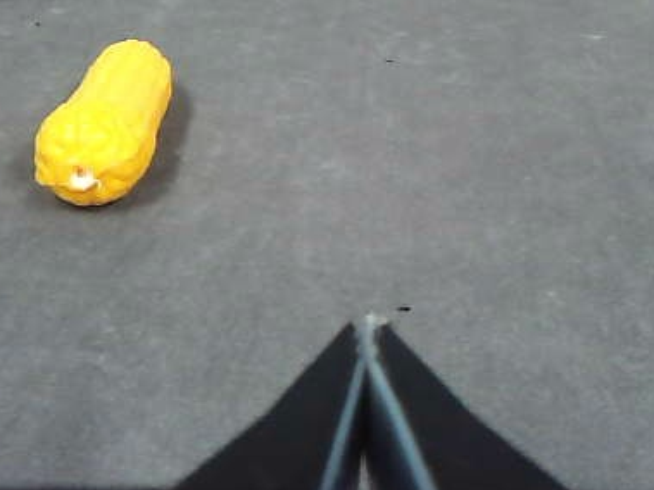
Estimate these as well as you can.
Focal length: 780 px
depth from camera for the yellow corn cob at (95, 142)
Maybe 32.1 centimetres.
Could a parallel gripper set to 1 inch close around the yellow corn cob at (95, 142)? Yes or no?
No
